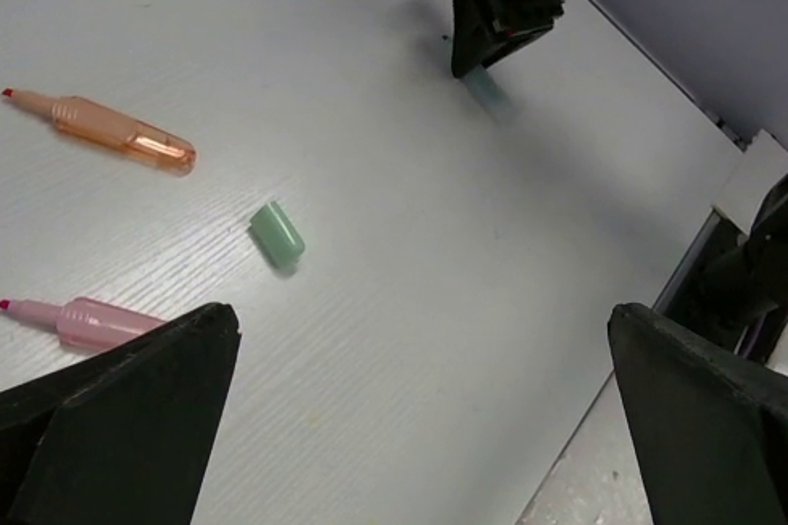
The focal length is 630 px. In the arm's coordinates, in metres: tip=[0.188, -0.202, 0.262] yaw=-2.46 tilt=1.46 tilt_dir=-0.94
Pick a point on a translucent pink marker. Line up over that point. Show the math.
Translucent pink marker: pixel (95, 326)
Where the gripper would land: (250, 502)
Gap right in the image ≈ -0.099 m
Gap up in the image ≈ 0.081 m
Image right, in the arm's axes = (cos(yaw), sin(yaw)) = (cos(-2.46), sin(-2.46)) = (-0.777, -0.630)
Image up, in the arm's axes = (-sin(yaw), cos(yaw)) = (0.630, -0.777)
Move = gap right × image right + gap up × image up = -0.099 × (-0.777, -0.630) + 0.081 × (0.630, -0.777) = (0.128, -0.001) m
New position = tip + move = (0.188, -0.202) + (0.128, -0.001) = (0.316, -0.203) m
Distance to move = √(0.128² + (-0.001)²) = 0.128 m
Lined up before the move (within 0.02 m)? 0.128 ≥ 0.02, so no
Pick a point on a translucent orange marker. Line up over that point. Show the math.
Translucent orange marker: pixel (78, 116)
Where the gripper would land: (250, 502)
Gap right in the image ≈ -0.145 m
Gap up in the image ≈ 0.217 m
Image right, in the arm's axes = (cos(yaw), sin(yaw)) = (cos(-2.46), sin(-2.46)) = (-0.777, -0.630)
Image up, in the arm's axes = (-sin(yaw), cos(yaw)) = (0.630, -0.777)
Move = gap right × image right + gap up × image up = -0.145 × (-0.777, -0.630) + 0.217 × (0.630, -0.777) = (0.249, -0.077) m
New position = tip + move = (0.188, -0.202) + (0.249, -0.077) = (0.437, -0.279) m
Distance to move = √(0.249² + (-0.077)²) = 0.261 m
Lined up before the move (within 0.02 m)? 0.261 ≥ 0.02, so no
